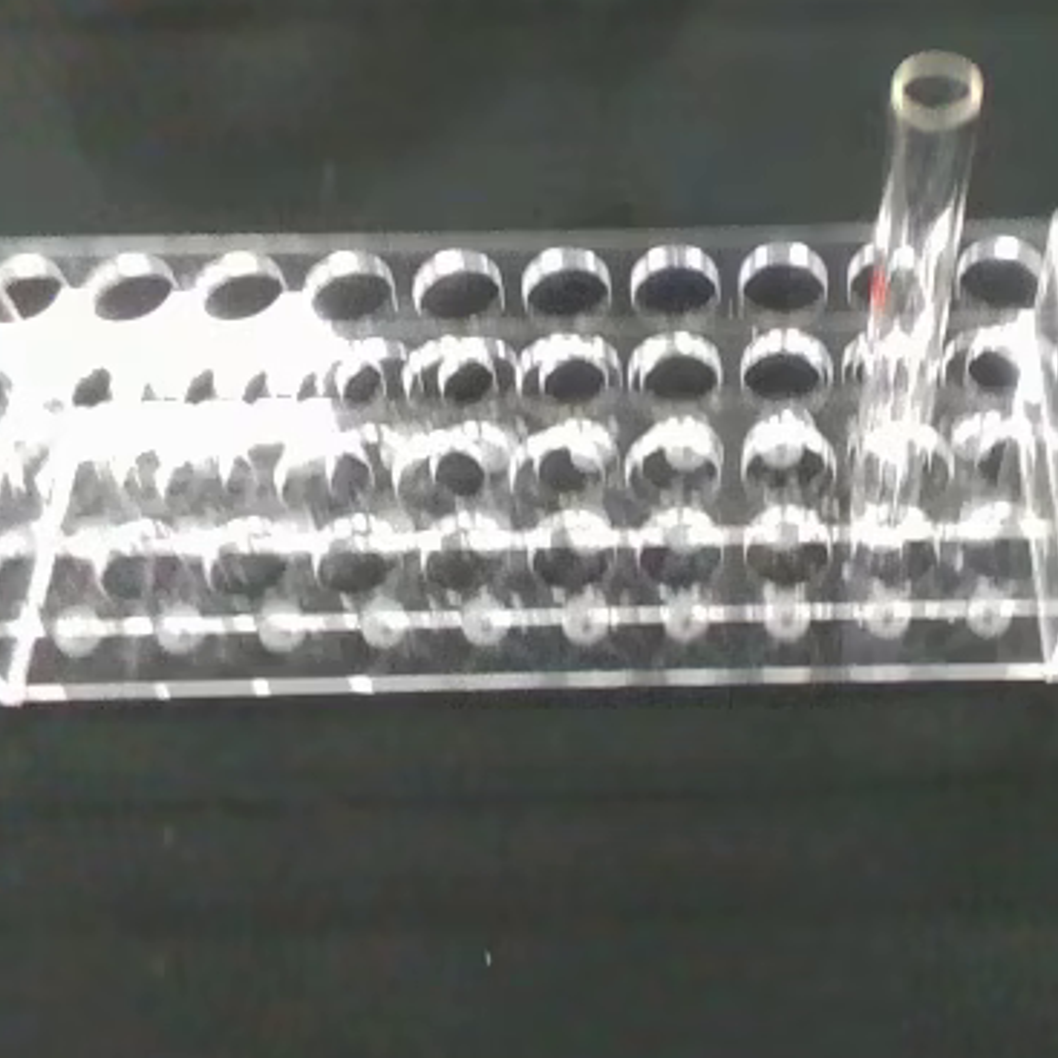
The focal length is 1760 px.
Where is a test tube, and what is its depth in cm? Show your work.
Position in the image: (932, 87)
Edge pixels: (873, 284), (953, 294)
Size in the image = √((953 − 873)² + (294 − 284)²) = 81 px
Physical size ≈ 1.6 cm
Depth = focal length × physical size / size in the image = 1760 × 1.6 / 81 = 34.8 cm
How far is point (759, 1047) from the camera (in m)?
0.366
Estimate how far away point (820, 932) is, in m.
0.379
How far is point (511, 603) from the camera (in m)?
0.391
